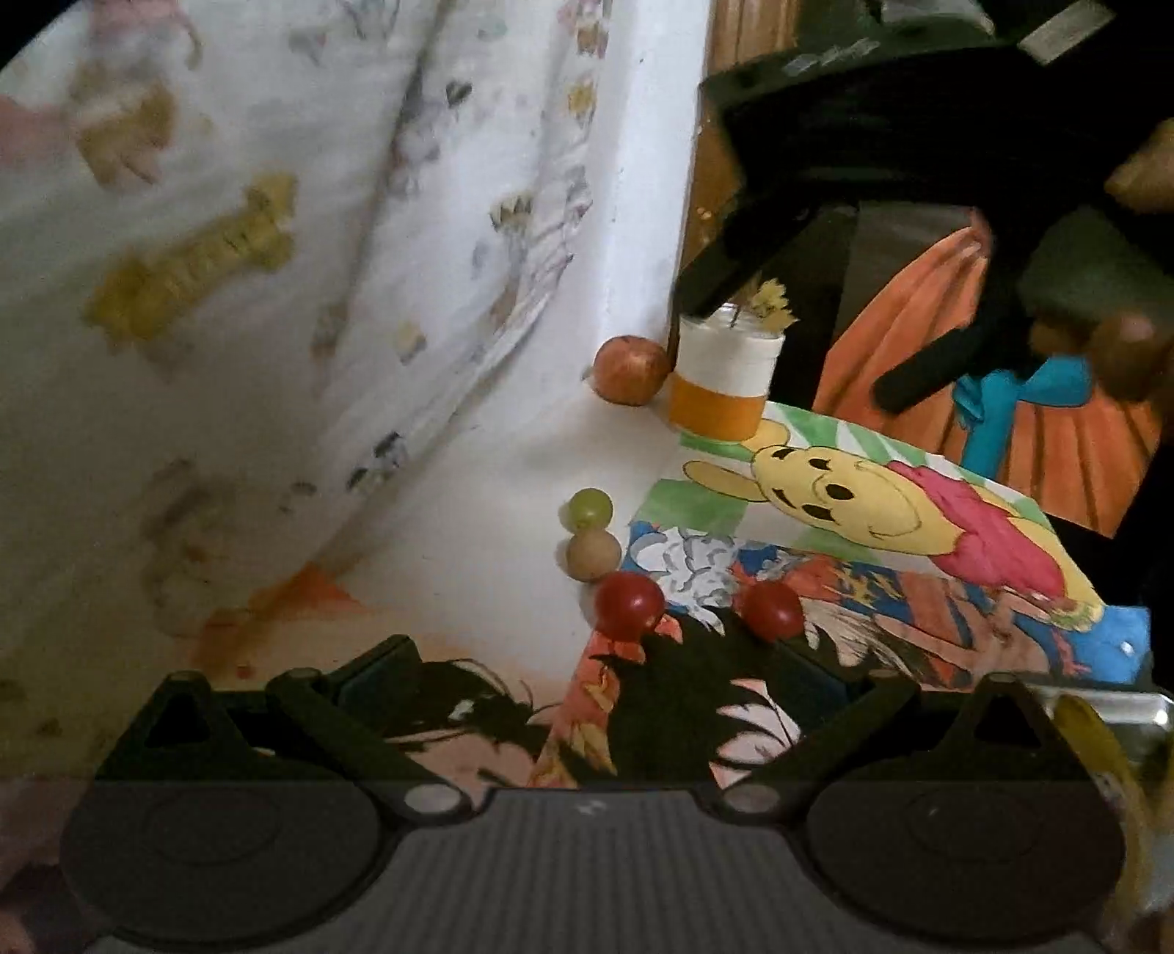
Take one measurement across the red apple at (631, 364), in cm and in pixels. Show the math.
Real size ≈ 6.2 cm
Endpoints: (621, 405), (638, 337)
Apparent size = sqrt((638 - 621)^2 + (405 - 337)^2) = 70 px
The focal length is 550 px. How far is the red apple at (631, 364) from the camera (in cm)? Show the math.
Depth = focal length * real size / apparent size = 550 * 6.2 / 70 = 48.7 cm
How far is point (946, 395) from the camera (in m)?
0.61
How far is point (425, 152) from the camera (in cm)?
19.0
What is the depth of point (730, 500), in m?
0.35
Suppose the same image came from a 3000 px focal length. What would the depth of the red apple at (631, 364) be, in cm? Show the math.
Depth = focal length * real size / apparent size = 3000 * 6.2 / 70 = 265.7 cm
